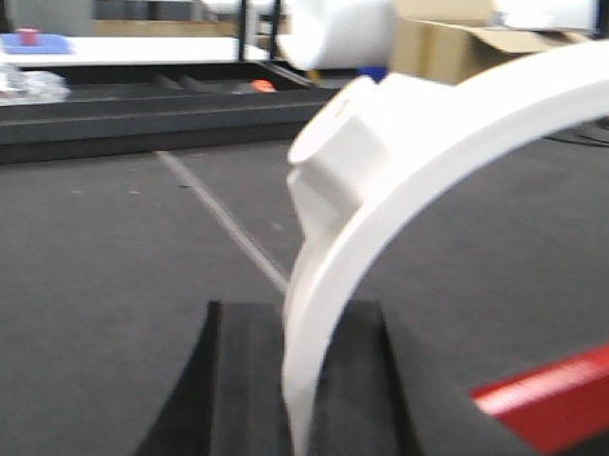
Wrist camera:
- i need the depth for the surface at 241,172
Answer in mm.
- about 1260 mm
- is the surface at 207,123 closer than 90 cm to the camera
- no
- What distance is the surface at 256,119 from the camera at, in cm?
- about 120.3 cm
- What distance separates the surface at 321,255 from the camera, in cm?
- about 10.1 cm
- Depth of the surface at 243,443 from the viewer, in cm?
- about 8.1 cm
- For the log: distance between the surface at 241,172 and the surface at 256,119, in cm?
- about 11.7 cm
